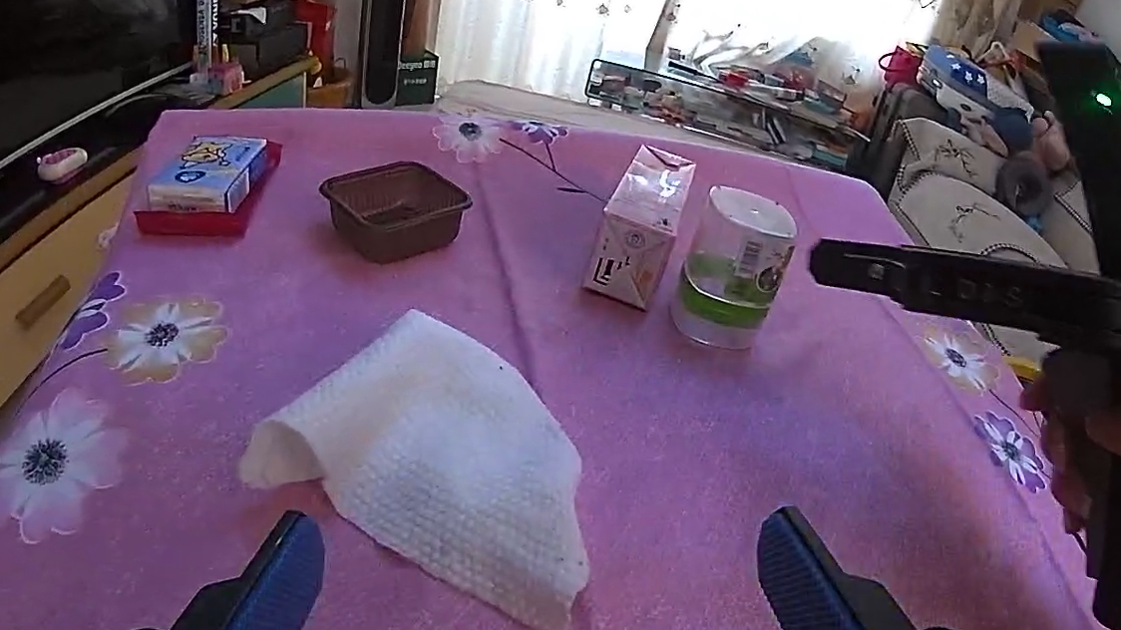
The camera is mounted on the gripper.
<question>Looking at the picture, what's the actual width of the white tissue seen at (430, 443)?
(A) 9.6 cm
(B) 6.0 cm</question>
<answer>(A)</answer>
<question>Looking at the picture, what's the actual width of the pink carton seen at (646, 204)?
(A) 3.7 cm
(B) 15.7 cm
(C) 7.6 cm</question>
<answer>(A)</answer>
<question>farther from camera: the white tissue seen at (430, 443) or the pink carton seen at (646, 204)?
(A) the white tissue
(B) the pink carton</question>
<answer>(B)</answer>
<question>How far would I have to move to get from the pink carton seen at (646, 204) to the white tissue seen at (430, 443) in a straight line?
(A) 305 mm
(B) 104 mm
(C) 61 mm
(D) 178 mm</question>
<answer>(D)</answer>
